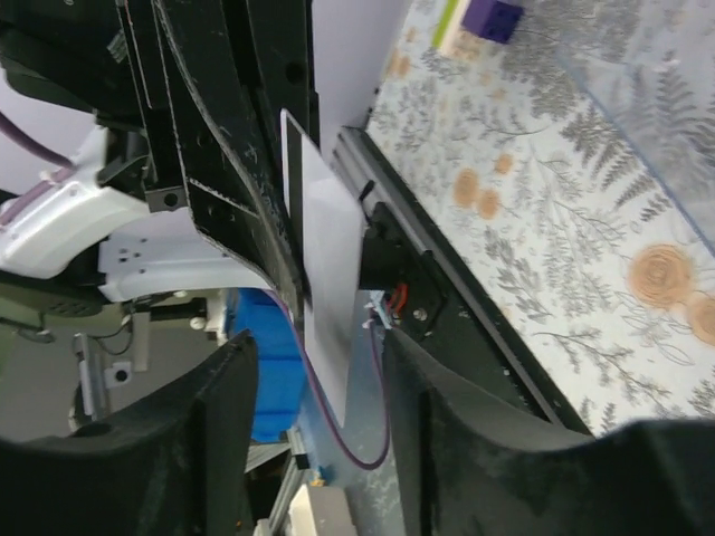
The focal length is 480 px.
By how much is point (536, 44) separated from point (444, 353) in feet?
0.982

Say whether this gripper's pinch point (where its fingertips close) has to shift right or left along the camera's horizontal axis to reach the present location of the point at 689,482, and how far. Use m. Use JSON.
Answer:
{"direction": "right", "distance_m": 0.033}

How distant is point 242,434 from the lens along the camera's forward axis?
0.393 feet

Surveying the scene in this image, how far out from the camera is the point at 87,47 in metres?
0.219

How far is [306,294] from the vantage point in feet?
0.493

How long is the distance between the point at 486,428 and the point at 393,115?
0.609m

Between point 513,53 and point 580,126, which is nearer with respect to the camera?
point 580,126

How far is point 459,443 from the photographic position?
0.225 feet

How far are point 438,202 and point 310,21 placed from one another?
377 mm

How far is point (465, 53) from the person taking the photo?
1.613 ft

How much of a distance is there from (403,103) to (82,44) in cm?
45.5

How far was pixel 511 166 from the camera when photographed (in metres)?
0.439

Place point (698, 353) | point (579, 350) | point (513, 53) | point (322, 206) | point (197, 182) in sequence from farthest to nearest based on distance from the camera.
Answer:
point (513, 53)
point (579, 350)
point (698, 353)
point (197, 182)
point (322, 206)

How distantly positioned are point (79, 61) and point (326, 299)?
18.5 cm

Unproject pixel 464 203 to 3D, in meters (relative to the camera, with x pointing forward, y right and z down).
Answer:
(0.498, 0.107, -0.065)

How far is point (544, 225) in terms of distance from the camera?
40.2 cm

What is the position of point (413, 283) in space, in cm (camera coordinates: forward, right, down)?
(56.2, 6.3, 1.8)

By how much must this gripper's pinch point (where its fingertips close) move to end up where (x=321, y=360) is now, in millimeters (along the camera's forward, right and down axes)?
(-2, 0, 8)

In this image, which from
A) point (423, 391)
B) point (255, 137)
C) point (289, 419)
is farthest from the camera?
point (289, 419)

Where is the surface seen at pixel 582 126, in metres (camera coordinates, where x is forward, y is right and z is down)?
(0.373, 0.167, -0.105)

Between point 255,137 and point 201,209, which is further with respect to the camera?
point 201,209

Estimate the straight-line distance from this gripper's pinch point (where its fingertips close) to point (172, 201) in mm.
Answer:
103

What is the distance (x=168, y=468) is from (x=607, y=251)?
35.0cm

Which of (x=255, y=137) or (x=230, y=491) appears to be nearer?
(x=230, y=491)

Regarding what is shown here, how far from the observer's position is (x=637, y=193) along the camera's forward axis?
1.087 ft

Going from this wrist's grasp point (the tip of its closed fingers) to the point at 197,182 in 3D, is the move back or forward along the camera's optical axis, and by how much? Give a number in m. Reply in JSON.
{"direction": "forward", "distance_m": 0.040}

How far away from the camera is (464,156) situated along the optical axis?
502 mm
